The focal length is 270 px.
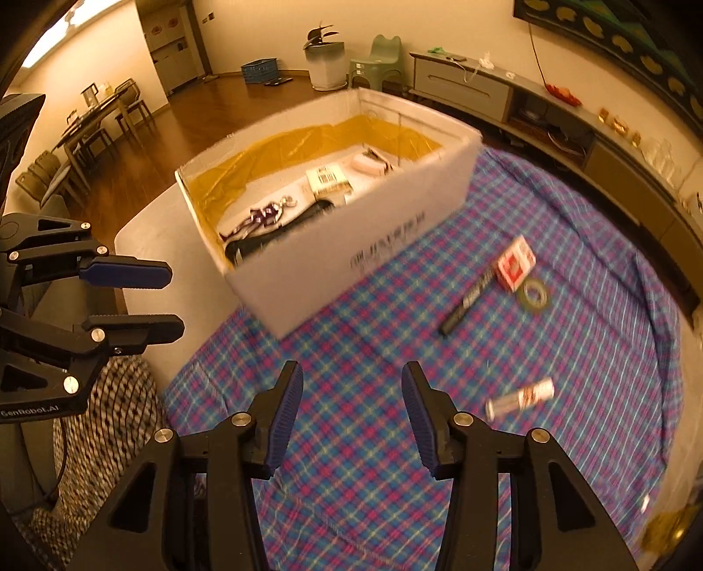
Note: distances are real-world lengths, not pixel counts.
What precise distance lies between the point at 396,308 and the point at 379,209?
0.107 m

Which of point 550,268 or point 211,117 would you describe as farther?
point 211,117

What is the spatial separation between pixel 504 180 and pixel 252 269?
0.417m

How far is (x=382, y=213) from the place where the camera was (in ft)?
0.771

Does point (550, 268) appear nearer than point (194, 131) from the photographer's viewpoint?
Yes

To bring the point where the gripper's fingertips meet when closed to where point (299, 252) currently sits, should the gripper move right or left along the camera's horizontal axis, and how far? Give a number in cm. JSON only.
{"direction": "left", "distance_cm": 4.2}

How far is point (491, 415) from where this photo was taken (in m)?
0.204

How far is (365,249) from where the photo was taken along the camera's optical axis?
26.1 centimetres

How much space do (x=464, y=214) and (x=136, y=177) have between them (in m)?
2.645

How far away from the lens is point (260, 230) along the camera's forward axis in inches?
13.68

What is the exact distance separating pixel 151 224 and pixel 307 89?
7.503 ft

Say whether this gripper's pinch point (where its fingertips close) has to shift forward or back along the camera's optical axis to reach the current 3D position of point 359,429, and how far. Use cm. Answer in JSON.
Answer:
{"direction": "forward", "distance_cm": 9.0}

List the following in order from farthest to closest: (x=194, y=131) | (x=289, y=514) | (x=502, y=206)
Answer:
(x=194, y=131) → (x=502, y=206) → (x=289, y=514)

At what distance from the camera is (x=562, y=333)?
0.230m

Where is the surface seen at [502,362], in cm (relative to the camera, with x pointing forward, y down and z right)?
(23.0, 6.8, 15.0)

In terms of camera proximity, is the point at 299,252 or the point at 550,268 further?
the point at 550,268

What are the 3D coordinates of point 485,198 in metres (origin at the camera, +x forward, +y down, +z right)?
(0.354, -0.146, 0.203)

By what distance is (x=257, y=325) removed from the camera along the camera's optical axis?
287 millimetres

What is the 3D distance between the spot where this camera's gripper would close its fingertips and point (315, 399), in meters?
0.134

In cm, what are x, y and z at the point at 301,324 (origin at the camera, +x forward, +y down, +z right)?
(28.6, 3.3, -5.5)

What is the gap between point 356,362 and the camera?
0.255 m

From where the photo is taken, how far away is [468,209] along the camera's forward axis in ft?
1.136

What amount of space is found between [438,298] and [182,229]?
16.70 inches

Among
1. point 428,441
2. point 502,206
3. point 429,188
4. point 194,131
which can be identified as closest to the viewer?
point 428,441

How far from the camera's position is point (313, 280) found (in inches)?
9.63

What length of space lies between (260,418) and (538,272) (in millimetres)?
337

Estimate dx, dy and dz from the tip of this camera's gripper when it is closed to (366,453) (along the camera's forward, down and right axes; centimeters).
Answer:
(7.6, 10.4, 1.1)
